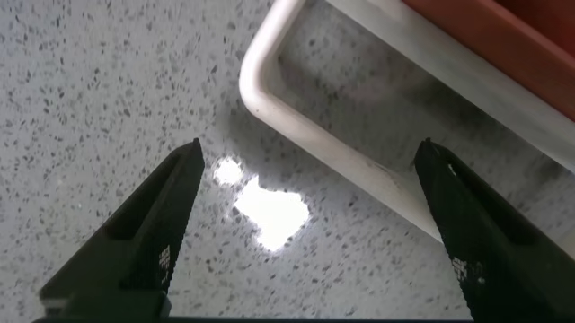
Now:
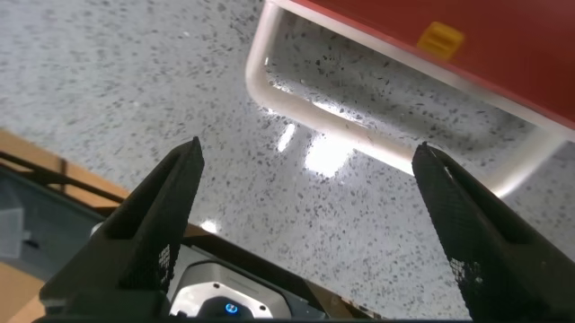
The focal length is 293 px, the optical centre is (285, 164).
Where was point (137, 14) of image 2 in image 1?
[30, 177]
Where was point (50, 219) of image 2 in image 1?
out of view
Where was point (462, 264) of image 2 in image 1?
on the gripper
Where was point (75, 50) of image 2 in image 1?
out of view
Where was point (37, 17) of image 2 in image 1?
out of view
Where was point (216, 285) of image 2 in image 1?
out of view
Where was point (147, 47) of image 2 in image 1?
[36, 207]
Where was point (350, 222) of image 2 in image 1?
out of view
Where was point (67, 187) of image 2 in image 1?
out of view
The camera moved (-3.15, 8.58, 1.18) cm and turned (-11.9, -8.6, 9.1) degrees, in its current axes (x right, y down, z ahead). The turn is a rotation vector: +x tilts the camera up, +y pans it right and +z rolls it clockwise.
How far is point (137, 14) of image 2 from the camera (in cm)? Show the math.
Same point in image 1: (30, 177)
Lens distortion: small
Corrected for the turn = (30, 177) rotated by (11.9, 8.6, -9.1) degrees = (99, 151)
Disparity in y = 151 - 14 = 137 px
Pixels from centre = 151 - 164 = -13 px
Depth = (focal length · move down - pixels from centre · move ahead) / disparity = (293 · 8.58 - (-13) · 1.18) / 137 = (2513.94 - (-15.34)) / 137 = 2529.28 / 137 = 18.5 cm
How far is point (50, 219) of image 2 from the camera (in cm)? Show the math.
Same point in image 1: out of view, so can't triangulate
Estimated depth ≈ 32.9 cm
